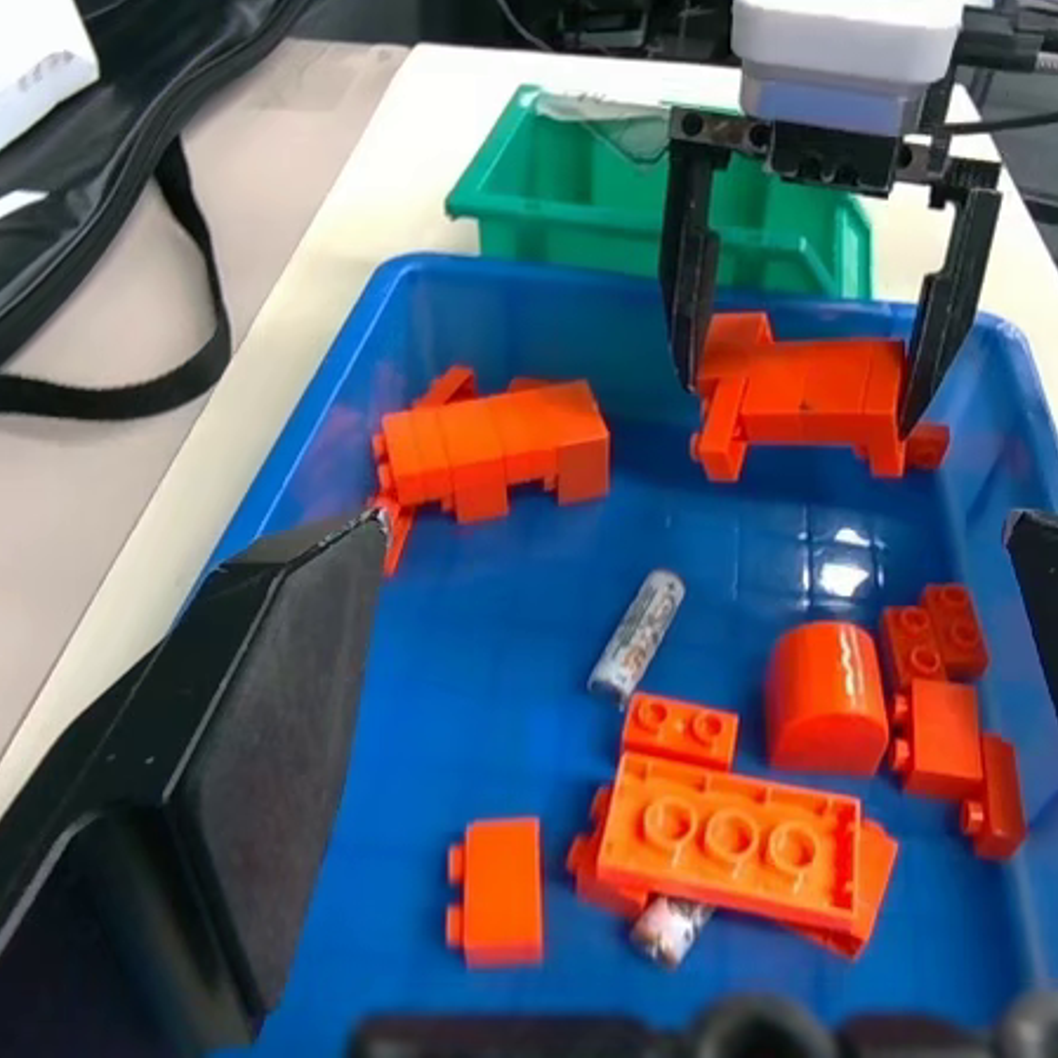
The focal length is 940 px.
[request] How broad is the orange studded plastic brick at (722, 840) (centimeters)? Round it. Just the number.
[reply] 3
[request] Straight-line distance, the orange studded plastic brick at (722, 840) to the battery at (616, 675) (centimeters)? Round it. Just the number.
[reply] 6
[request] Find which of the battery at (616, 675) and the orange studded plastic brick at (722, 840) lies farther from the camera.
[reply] battery
